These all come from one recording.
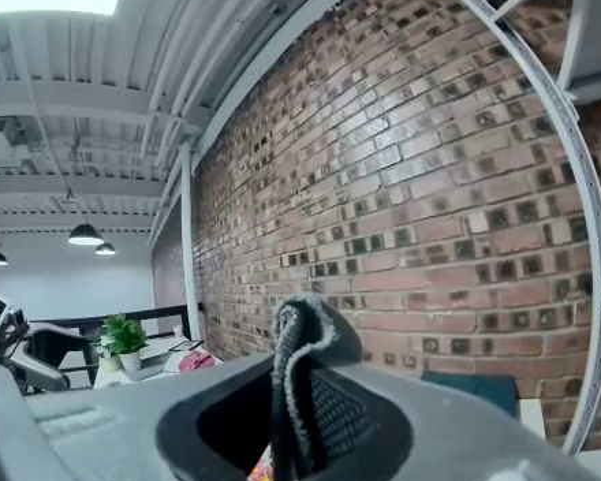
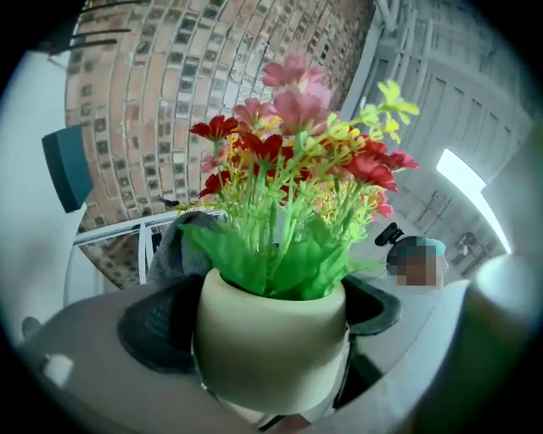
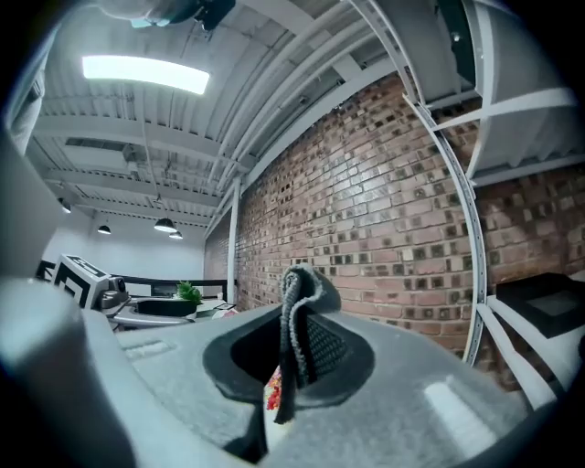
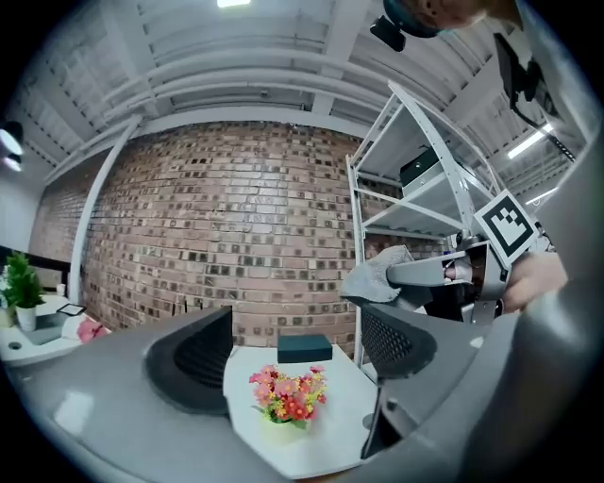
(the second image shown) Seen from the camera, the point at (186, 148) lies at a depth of 44.0 cm.
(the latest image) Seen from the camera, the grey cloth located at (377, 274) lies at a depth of 18.3 cm.
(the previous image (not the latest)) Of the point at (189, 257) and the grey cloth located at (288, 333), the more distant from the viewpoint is the point at (189, 257).
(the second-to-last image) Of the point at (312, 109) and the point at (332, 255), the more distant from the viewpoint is the point at (312, 109).
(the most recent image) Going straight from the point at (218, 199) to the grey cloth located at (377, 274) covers 89.2 cm.
